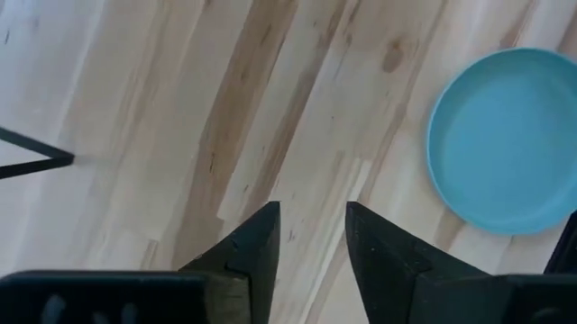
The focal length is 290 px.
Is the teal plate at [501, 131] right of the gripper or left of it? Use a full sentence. The teal plate is positioned to the gripper's right.
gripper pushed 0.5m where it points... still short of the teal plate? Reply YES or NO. NO
